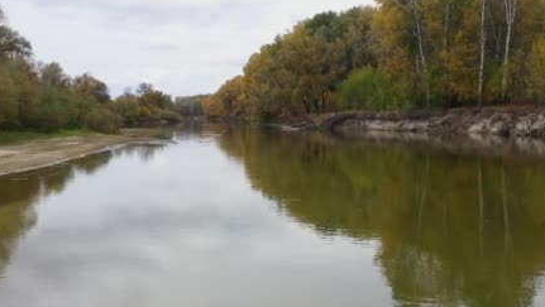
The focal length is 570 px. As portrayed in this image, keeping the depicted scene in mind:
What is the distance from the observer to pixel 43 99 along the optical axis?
5591 cm

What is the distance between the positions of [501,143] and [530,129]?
8350mm

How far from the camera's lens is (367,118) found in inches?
2939

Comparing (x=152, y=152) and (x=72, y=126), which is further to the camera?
(x=72, y=126)

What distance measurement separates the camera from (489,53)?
57.8 metres

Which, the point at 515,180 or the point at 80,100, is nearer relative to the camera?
the point at 515,180

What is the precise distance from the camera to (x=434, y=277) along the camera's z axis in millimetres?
10232

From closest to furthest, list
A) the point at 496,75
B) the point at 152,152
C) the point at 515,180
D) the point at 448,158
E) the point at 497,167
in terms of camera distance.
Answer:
the point at 515,180 → the point at 497,167 → the point at 448,158 → the point at 152,152 → the point at 496,75

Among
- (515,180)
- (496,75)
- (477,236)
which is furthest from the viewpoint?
(496,75)

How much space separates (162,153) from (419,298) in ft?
117

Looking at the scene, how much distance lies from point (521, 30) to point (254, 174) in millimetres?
39224

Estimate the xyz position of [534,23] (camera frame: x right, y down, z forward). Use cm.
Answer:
(2482, -1236, 5256)

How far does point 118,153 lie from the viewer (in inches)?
1690

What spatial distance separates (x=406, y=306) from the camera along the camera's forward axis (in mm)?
8873

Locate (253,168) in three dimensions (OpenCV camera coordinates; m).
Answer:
(-0.98, 0.80, 30.14)

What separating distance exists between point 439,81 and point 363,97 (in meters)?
19.1

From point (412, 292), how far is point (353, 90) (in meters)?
71.2

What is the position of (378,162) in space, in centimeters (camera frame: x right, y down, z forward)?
(598, 50, 3180)

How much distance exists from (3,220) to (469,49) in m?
49.0

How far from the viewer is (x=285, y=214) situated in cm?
1689

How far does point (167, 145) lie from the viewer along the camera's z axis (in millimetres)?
52605

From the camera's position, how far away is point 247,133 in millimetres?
79084

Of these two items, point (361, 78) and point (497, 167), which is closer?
point (497, 167)
